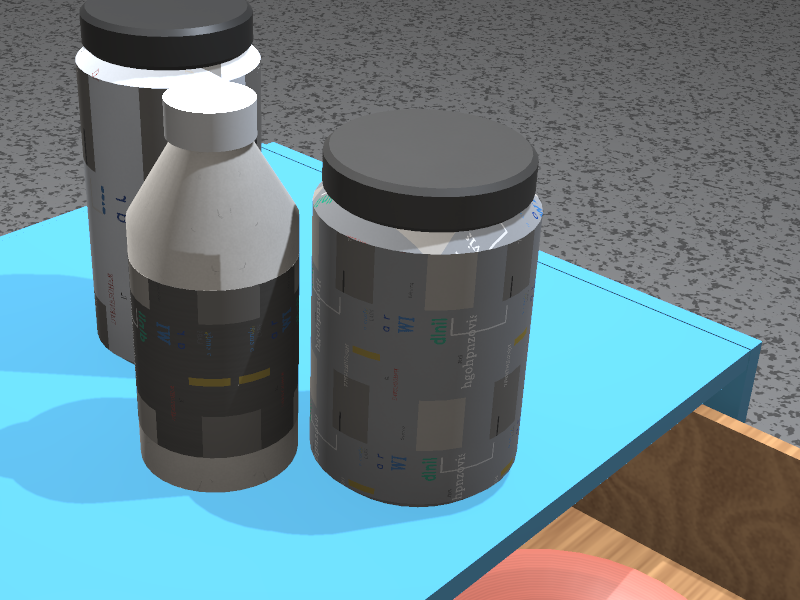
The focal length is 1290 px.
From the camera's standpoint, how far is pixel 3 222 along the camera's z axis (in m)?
1.96

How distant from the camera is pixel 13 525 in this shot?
0.43 meters

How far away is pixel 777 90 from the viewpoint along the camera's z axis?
264.2 centimetres

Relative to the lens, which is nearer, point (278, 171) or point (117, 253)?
point (117, 253)

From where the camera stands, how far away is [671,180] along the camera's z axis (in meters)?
2.21

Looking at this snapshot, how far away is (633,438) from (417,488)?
100mm

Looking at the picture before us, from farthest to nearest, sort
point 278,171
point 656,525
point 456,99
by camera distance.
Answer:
point 456,99
point 278,171
point 656,525

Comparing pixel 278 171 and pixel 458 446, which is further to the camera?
pixel 278 171

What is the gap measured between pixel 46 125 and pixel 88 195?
6.225 ft

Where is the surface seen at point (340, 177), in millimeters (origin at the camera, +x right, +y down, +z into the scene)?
(-19, -38, 405)

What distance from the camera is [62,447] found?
47.5cm

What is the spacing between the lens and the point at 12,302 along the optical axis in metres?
0.56

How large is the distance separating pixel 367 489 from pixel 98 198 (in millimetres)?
153

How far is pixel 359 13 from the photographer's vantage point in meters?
2.98

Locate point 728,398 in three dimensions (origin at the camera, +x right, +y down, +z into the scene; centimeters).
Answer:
(14.6, 4.4, 57.4)

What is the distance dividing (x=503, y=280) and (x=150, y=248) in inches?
4.47

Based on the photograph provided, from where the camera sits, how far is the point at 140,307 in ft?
1.42
